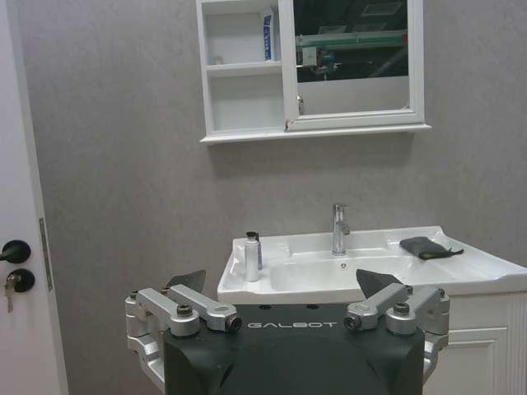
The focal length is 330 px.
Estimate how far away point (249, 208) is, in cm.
121.8
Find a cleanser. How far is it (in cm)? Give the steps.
Position in the image: (251, 259)
Opposite edges: (251, 232), (251, 281)
Size in pixels = 281 - 232 = 49 px
Actual size ≈ 14.7 cm
Distance from the camera = focal length * actual size / size in pixels = 330 * 14.7 / 49 = 99.0 cm
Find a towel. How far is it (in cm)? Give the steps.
Position in the image: (424, 246)
Opposite edges: (401, 240), (448, 256)
Size in pixels = sqrt((448 - 401)^2 + (256 - 240)^2) = 50 px
Actual size ≈ 16.2 cm
Distance from the camera = focal length * actual size / size in pixels = 330 * 16.2 / 50 = 106.9 cm
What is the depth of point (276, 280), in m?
0.97
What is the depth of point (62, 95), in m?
1.16
